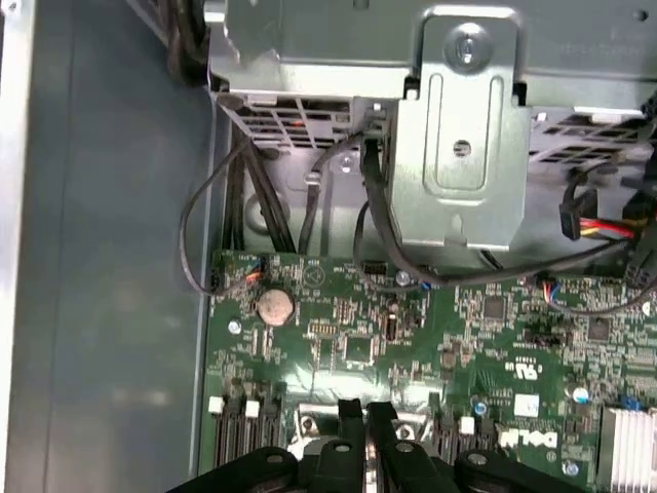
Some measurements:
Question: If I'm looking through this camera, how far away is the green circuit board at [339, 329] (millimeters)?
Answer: about 232 mm

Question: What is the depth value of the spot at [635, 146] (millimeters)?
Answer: about 187 mm

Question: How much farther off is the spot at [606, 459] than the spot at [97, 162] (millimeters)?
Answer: about 89 mm

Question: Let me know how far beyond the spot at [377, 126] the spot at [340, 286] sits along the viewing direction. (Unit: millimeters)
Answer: about 53 mm

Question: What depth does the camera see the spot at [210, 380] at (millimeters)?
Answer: about 237 mm

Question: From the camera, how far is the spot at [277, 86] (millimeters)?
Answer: about 154 mm

